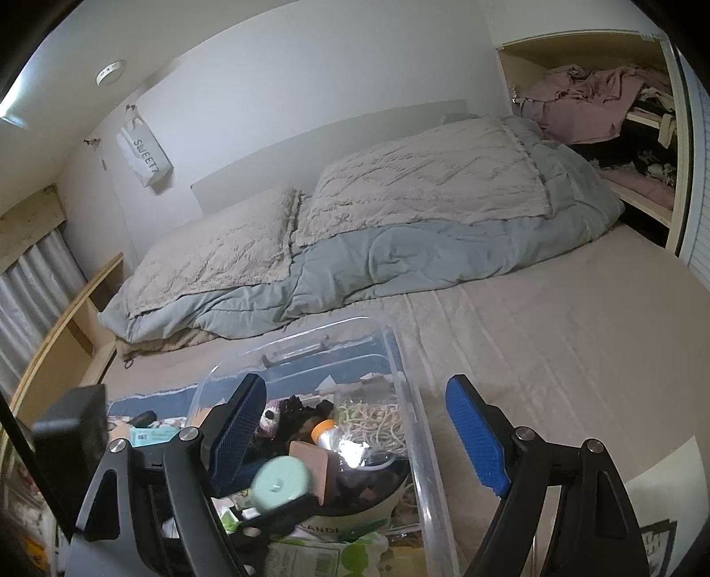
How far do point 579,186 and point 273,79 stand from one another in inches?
41.48

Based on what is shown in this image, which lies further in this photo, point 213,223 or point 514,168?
point 213,223

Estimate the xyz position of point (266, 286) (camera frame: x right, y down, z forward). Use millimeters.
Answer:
(-235, -49, 674)

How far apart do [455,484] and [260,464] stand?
25.4cm

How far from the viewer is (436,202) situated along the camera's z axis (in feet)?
2.063

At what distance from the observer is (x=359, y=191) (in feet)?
2.181

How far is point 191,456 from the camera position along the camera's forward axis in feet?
0.198

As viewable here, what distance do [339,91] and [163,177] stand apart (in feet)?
2.600

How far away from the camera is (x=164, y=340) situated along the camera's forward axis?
75.1 centimetres

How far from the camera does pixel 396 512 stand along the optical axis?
0.229 m

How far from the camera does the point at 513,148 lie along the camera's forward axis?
1.911 feet

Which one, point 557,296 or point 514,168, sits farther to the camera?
point 514,168

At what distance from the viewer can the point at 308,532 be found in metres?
0.194

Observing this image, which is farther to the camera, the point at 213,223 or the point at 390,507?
the point at 213,223

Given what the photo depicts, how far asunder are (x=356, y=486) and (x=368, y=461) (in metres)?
0.031

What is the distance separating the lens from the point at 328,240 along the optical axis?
66.5 centimetres

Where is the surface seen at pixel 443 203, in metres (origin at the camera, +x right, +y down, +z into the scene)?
(0.212, -0.253, 0.626)

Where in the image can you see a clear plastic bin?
(410,425)

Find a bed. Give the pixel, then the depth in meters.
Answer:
[554,346], 0.390 meters
